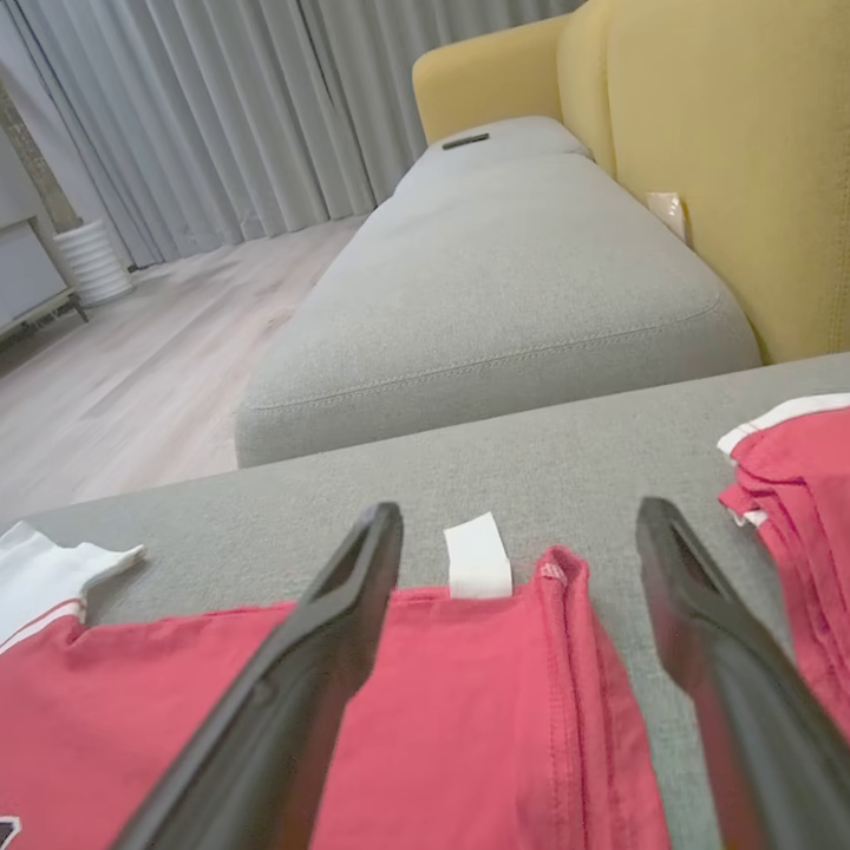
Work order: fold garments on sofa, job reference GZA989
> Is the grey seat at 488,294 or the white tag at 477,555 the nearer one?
the white tag
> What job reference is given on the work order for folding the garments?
GZA989
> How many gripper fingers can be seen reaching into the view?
Two gripper fingers can be seen.
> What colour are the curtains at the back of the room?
The curtains are grey.
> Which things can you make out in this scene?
I can see red and white clothing, a sofa, a small dark object on its seat, curtains, a ribbed white pot, part of a cabinet and a gripper.
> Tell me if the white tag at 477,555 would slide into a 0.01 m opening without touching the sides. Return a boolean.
false
